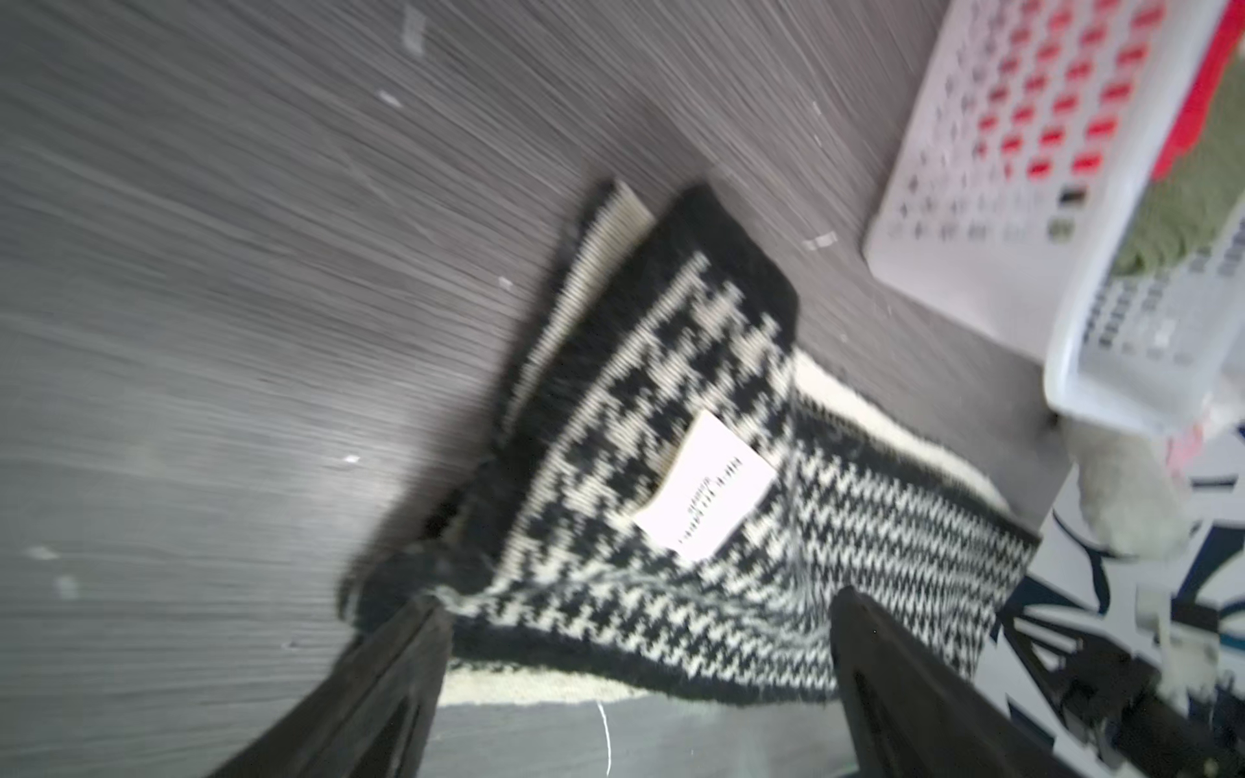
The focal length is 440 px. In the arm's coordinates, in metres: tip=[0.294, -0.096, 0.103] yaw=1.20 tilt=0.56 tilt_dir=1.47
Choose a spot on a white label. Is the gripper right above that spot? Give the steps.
White label: at (715, 484)
Where the gripper would land: (533, 486)
Error right in the picture ≈ 0.068 m
Error up in the picture ≈ -0.014 m
Picture right, in the arm's axes = (cos(yaw), sin(yaw)) = (cos(1.20), sin(1.20)) = (0.362, 0.932)
Picture up, in the arm's axes = (-sin(yaw), cos(yaw)) = (-0.932, 0.362)
Move = error right × picture right + error up × picture up = 0.068 × (0.362, 0.932) + (-0.014) × (-0.932, 0.362) = (0.038, 0.058) m
Target = tip + move = (0.294, -0.096) + (0.038, 0.058) = (0.332, -0.038) m
Length of the move = √(0.038² + 0.058²) = 0.069 m
Lined up (within 0.02 m)? 0.069 ≥ 0.02, so no
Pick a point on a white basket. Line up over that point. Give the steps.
White basket: at (1057, 82)
Where the gripper would land: (533, 486)
Error right in the picture ≈ 0.187 m
Error up in the picture ≈ 0.121 m
Picture right, in the arm's axes = (cos(yaw), sin(yaw)) = (cos(1.20), sin(1.20)) = (0.362, 0.932)
Picture up, in the arm's axes = (-sin(yaw), cos(yaw)) = (-0.932, 0.362)
Move = error right × picture right + error up × picture up = 0.187 × (0.362, 0.932) + 0.121 × (-0.932, 0.362) = (-0.045, 0.218) m
Target = tip + move = (0.294, -0.096) + (-0.045, 0.218) = (0.249, 0.122) m
Length of the move = √((-0.045)² + 0.218²) = 0.223 m
Lined up to begin with (within 0.02 m)? 0.223 ≥ 0.02, so no
